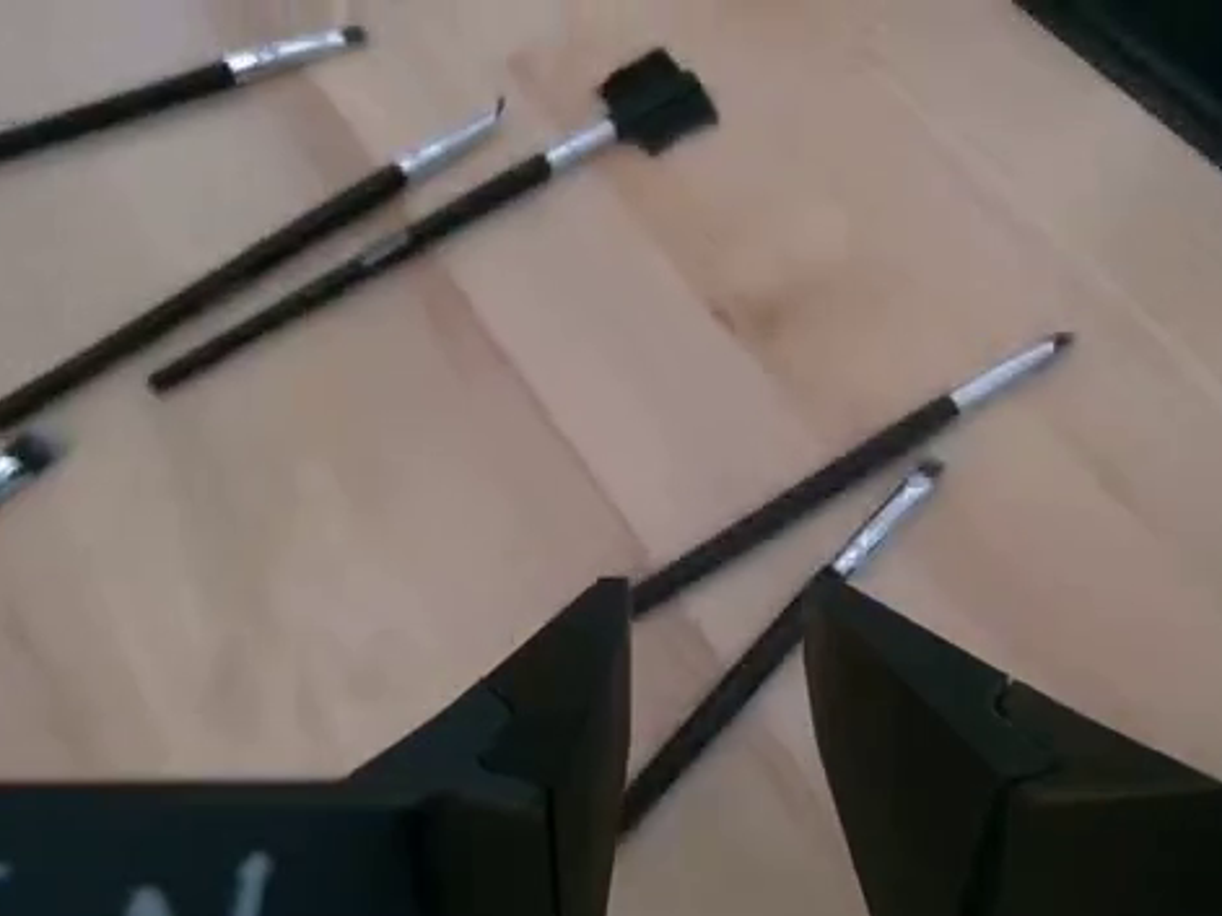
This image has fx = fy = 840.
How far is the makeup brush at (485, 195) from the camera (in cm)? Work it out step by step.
Actual span ≈ 15.1 cm
Edges: (151, 382), (695, 79)
Span in pixels = √((695 - 151)² + (382 - 79)²) = 623 px
Depth = focal length · actual span / span in pixels = 840 · 15.1 / 623 = 20.4 cm
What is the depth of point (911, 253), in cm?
20.5
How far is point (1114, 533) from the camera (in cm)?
17.5
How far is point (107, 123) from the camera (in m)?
0.21
